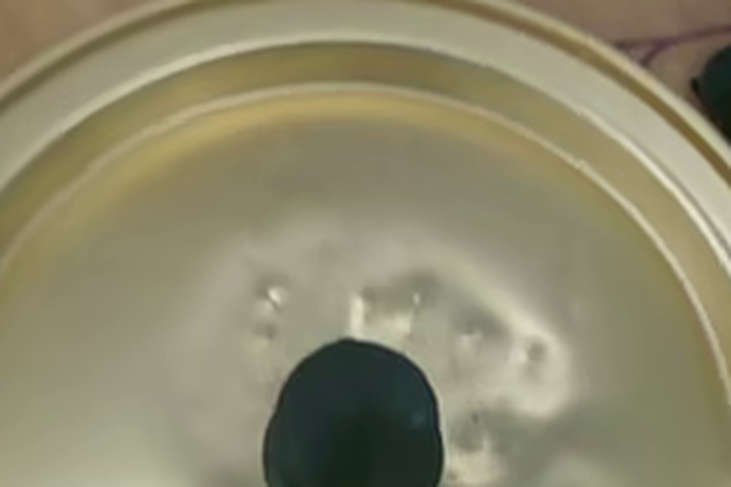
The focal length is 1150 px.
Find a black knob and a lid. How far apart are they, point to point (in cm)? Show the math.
Black knob: pixel (352, 444), depth ≈ 15.8 cm
Lid: pixel (316, 311), depth ≈ 19.1 cm
Offset across the image ≈ 2.0 cm
Depth offset = 19.1 - 15.8 = 3.3 cm
Total distance = √(offset across the image² + depth offset²) = √(2.0² + 3.3²) = 3.9 cm
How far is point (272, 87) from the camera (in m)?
0.21
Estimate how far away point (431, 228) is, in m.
0.20
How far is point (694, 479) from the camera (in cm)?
19.6
